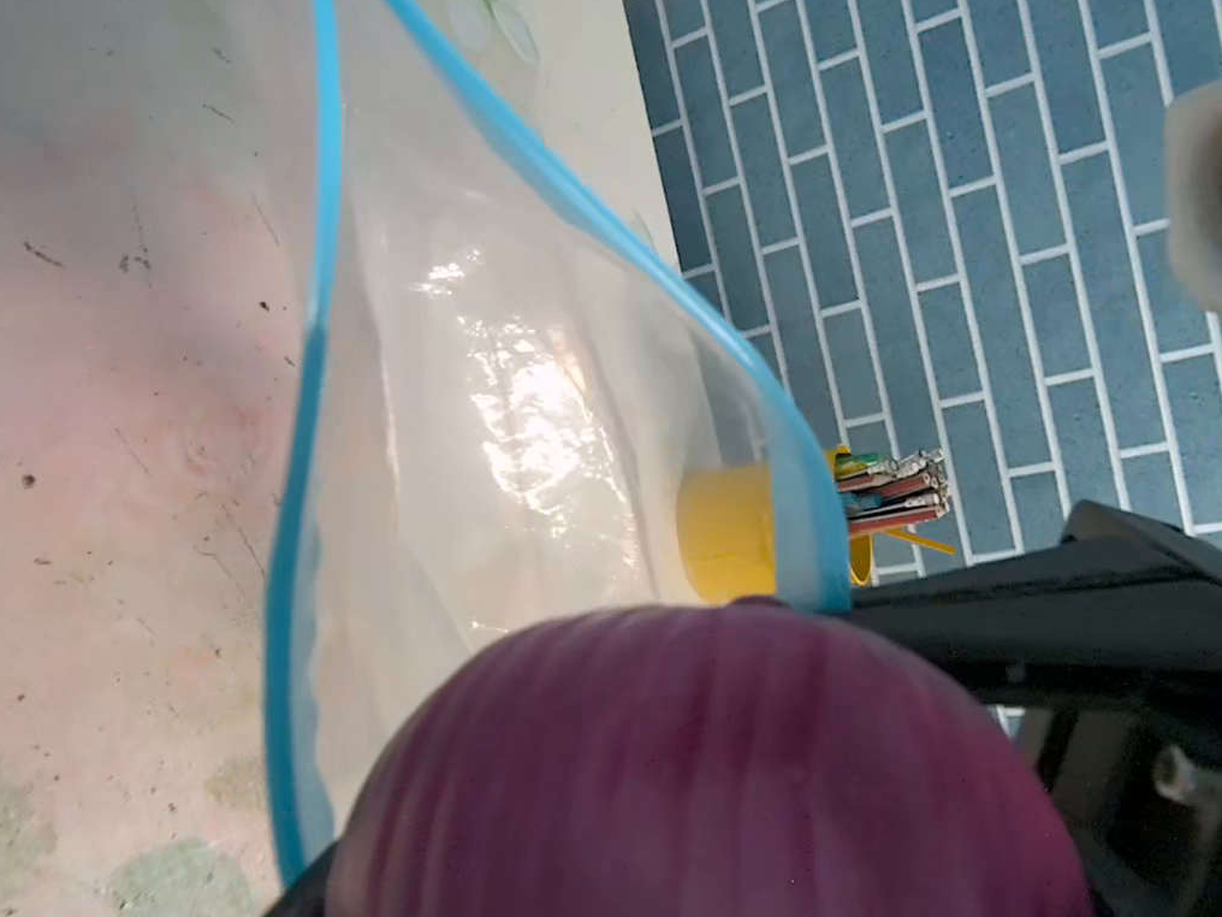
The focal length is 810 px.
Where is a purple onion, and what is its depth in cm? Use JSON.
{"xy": [705, 822], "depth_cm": 6.3}
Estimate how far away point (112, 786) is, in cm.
22.0
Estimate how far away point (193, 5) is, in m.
0.29
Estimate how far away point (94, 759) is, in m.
0.22
